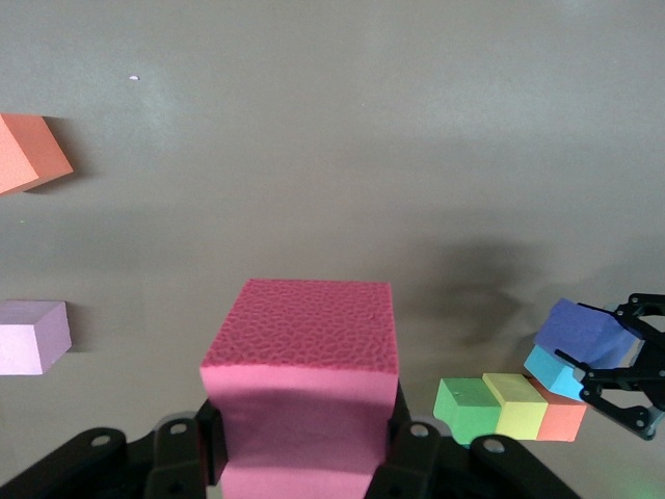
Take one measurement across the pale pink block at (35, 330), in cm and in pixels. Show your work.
Actual span ≈ 8.2 cm
Opposite edges: (35, 300), (35, 374)
Apparent span = 374 - 300 = 74 px
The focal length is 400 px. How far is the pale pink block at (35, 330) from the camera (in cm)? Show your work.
Distance = focal length · actual span / apparent span = 400 · 8.2 / 74 = 44.3 cm
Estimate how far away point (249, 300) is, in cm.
15.5
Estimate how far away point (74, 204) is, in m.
0.432
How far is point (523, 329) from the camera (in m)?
0.551
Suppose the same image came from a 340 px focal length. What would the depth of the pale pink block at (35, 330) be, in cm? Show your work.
Distance = focal length · actual span / apparent span = 340 · 8.2 / 74 = 37.7 cm
